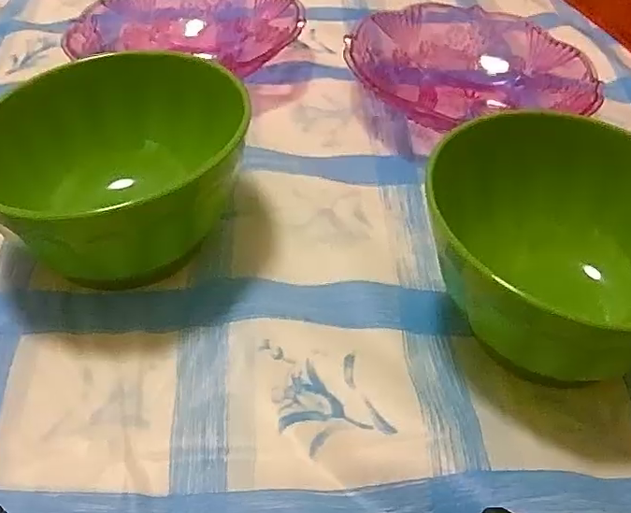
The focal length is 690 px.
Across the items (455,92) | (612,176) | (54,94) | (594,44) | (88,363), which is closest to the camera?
(88,363)

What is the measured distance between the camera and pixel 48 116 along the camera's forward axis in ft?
1.222

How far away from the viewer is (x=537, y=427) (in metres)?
0.294

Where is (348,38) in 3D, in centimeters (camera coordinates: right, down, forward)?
(2.5, -15.2, 47.4)

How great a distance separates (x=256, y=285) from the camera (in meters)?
0.353

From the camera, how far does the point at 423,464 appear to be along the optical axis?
27.7 centimetres

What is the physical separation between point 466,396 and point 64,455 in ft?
0.590

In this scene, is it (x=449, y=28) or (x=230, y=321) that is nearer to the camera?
(x=230, y=321)

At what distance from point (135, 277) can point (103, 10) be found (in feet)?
0.940

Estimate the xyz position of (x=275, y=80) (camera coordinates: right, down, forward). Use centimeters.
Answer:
(-2.8, -13.0, 50.5)

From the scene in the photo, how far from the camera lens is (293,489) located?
0.274 m

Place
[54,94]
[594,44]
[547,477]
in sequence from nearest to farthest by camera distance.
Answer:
[547,477], [54,94], [594,44]

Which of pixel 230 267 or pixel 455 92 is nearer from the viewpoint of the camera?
pixel 230 267

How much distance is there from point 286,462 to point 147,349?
3.52 inches

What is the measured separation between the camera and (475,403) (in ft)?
0.992

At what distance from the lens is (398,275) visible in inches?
14.27

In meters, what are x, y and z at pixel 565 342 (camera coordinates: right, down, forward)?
(0.097, 0.031, 0.259)

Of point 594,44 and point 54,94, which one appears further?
point 594,44

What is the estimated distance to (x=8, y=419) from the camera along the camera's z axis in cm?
29.2

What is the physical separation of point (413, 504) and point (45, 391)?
17.4 centimetres

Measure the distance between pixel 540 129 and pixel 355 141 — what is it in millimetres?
137

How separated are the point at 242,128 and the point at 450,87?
0.235 meters

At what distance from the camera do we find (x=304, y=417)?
0.973ft
